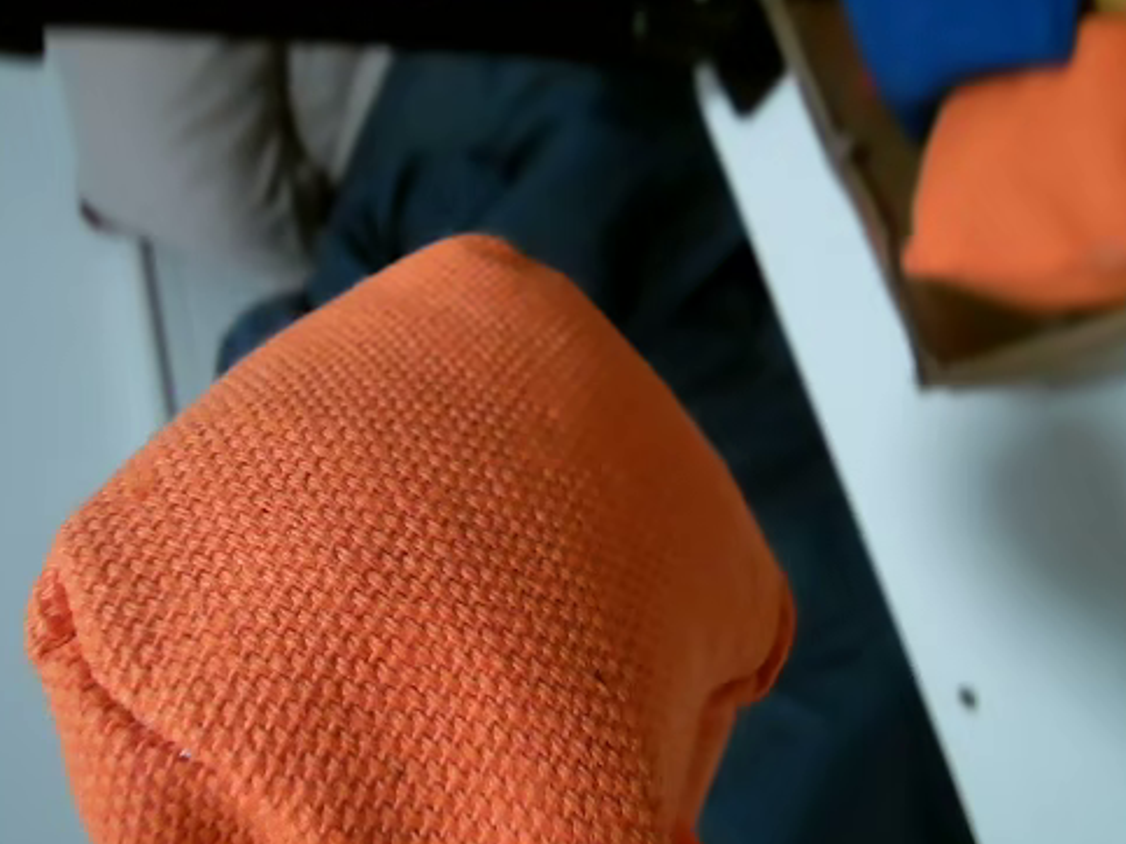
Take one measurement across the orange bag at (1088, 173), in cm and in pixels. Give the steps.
Physical size ≈ 5.9 cm
Edge pixels: (1088, 19), (1088, 308)
Apparent size = 308 − 19 = 289 px
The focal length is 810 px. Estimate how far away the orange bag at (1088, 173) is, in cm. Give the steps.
Depth = focal length × physical size / apparent size = 810 × 5.9 / 289 = 16.5 cm
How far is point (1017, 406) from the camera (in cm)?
27.6
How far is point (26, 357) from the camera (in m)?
0.866
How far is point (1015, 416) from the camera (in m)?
0.277
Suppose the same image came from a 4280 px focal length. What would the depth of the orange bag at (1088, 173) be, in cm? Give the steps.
Depth = focal length × physical size / apparent size = 4280 × 5.9 / 289 = 87.4 cm
